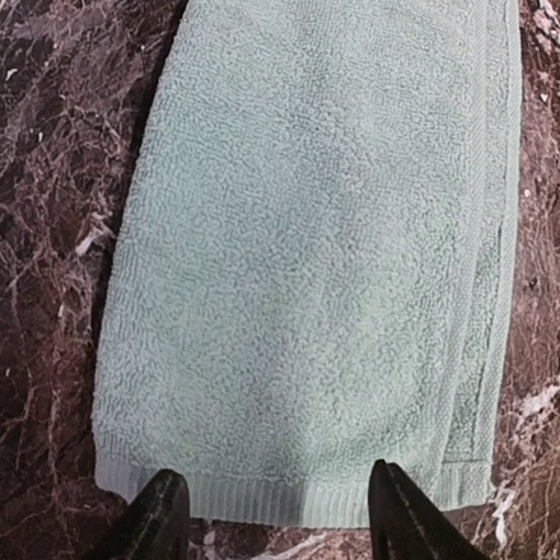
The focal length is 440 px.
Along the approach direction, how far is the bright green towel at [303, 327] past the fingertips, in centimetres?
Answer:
5.2
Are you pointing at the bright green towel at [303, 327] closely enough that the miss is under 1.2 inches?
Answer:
Yes
